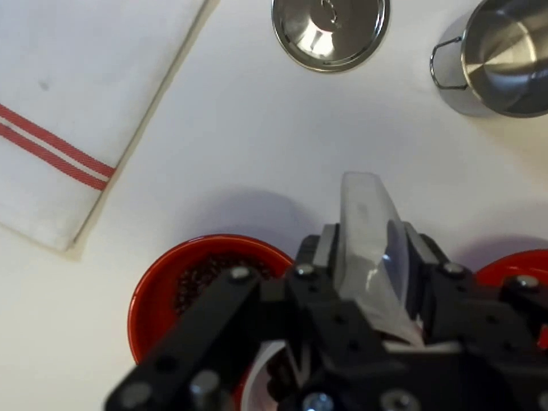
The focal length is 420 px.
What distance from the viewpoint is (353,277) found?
15.4 cm

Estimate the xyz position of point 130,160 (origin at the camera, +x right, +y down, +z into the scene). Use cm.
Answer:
(-12.7, -4.0, 37.6)

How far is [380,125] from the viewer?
0.366 meters

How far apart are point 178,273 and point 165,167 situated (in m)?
0.095

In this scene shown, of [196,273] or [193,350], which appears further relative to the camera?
[196,273]

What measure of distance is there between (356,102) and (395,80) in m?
0.038

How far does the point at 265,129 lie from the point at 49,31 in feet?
0.646

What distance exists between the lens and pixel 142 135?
1.219 ft

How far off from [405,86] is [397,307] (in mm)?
265

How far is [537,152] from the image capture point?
36.8 centimetres

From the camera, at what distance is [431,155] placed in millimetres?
370

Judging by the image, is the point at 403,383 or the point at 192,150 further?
the point at 192,150

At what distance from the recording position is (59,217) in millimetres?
383

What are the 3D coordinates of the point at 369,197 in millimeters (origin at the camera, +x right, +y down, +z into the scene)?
(42, -4, 185)

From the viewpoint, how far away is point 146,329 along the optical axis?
1.192 ft

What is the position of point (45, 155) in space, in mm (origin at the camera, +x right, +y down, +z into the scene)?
(-200, -44, 372)

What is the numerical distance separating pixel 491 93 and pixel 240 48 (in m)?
0.211

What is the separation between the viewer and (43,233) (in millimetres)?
385

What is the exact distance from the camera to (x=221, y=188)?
379 mm

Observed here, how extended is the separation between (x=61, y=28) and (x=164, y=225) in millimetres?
185
